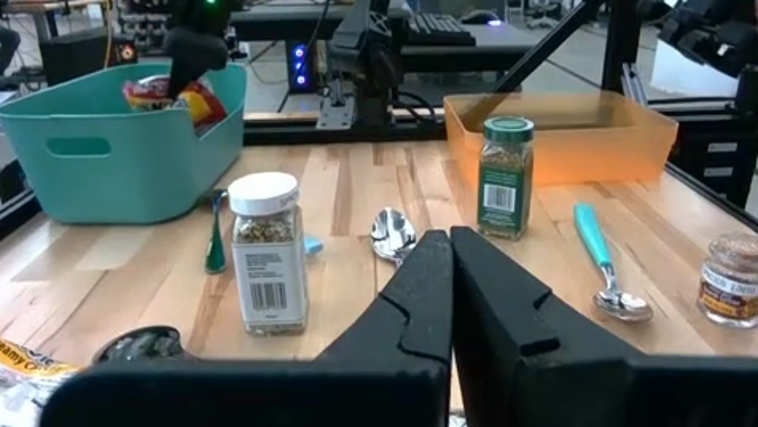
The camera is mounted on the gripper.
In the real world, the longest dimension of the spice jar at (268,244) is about 11.2 cm.
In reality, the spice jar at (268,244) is 4.4 cm wide.
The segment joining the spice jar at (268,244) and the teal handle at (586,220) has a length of 30.0 cm.
